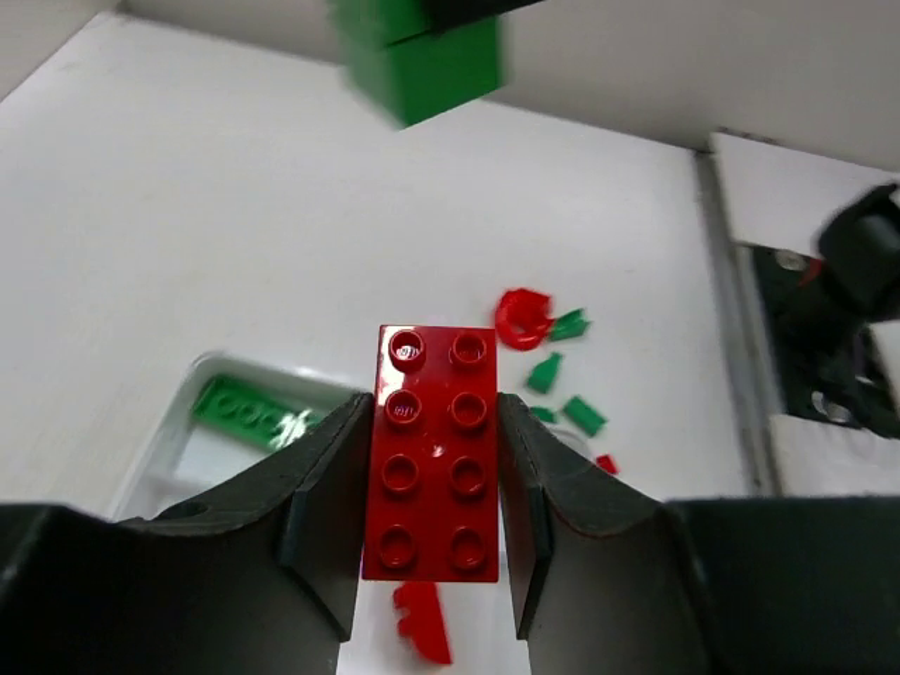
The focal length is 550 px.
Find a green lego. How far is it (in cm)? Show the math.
Location: (229, 407)
Edge pixels: (246, 440), (264, 396)
Span in pixels = √((264 - 246)² + (440 - 396)²) = 48 px
Real span ≈ 3.1 cm
Depth = focal length × real span / span in pixels = 550 × 3.1 / 48 = 35.5 cm
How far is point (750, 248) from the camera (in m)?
0.56
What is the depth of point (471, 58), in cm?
12.8
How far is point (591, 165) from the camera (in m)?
0.61
